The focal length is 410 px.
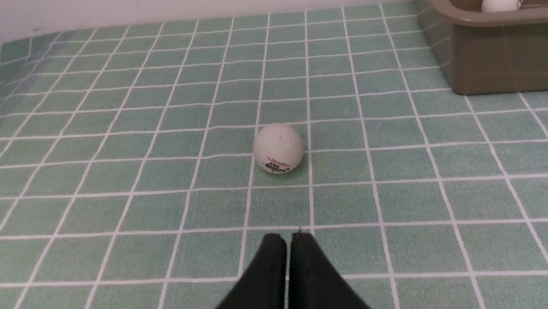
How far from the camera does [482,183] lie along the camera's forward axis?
0.31 meters

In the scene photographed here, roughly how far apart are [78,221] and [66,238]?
0.052 ft

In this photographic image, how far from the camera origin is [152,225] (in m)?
0.31

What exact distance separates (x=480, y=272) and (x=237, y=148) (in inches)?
8.38

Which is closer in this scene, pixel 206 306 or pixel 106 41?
pixel 206 306

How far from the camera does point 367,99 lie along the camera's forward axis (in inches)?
15.79

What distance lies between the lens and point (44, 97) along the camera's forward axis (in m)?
0.47

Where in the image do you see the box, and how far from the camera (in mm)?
(498, 58), 351 mm

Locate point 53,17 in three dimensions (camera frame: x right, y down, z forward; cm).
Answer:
(-31.1, -19.3, 58.4)

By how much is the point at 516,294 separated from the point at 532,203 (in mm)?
79

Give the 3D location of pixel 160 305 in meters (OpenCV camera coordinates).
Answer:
(-0.073, 0.096, 0.260)

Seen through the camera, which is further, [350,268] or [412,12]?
[412,12]

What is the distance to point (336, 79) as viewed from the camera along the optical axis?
43.4cm

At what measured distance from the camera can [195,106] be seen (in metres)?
0.42

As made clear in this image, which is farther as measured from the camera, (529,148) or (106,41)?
(106,41)

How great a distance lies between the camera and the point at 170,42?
534 mm

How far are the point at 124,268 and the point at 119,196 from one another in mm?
74

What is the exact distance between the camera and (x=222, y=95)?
43.2 cm
